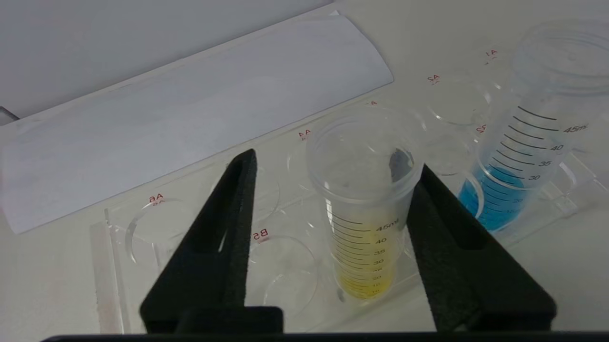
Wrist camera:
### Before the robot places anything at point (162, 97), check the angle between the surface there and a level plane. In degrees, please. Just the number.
1

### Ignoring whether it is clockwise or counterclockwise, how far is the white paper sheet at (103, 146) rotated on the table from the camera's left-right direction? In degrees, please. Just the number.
25

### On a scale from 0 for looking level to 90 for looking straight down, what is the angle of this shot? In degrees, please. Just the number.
62

